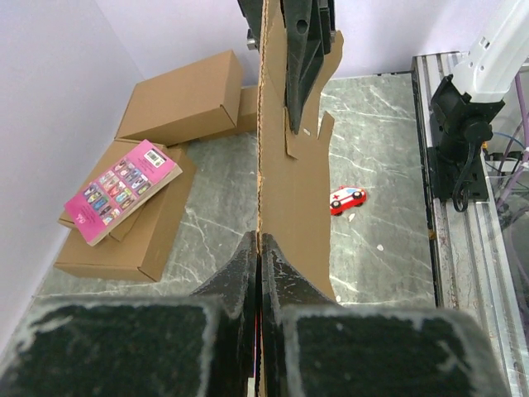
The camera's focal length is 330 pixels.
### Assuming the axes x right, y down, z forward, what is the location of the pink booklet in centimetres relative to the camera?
(-28.3, 0.7, 57.0)

